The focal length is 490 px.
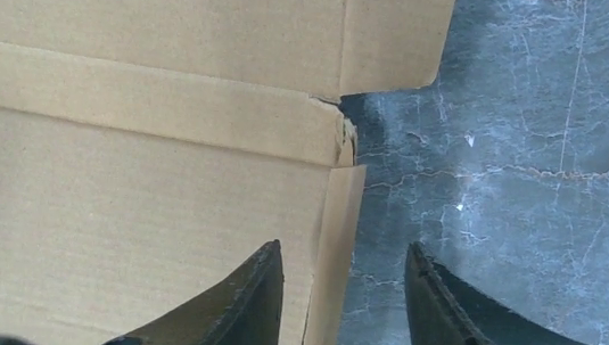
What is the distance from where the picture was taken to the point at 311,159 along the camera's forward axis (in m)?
0.177

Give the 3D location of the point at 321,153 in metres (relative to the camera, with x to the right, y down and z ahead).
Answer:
(0.007, -0.007, 0.175)

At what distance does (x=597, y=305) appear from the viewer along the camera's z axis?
0.552 ft

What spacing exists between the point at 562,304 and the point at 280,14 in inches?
5.55

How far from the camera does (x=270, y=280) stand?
127 millimetres

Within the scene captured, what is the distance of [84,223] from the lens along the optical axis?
0.628ft

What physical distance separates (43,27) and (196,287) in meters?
0.102

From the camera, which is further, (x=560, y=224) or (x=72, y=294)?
(x=72, y=294)

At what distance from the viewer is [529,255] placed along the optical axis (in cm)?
17.0

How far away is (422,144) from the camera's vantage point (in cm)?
17.3

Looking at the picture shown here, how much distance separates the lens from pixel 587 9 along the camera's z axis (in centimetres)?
15.9

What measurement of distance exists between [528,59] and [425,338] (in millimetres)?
106

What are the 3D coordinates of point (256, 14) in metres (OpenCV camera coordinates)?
(-0.014, -0.048, 0.154)

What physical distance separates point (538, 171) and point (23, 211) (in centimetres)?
19.1

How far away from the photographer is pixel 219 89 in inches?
6.73

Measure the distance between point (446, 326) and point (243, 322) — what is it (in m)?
0.039

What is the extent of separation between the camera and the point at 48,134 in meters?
0.193

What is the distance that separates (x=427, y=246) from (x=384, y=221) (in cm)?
1.8

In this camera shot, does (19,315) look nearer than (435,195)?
No

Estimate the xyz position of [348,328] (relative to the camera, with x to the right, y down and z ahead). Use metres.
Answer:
(0.017, 0.060, 0.184)

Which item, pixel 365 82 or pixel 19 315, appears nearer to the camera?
pixel 365 82
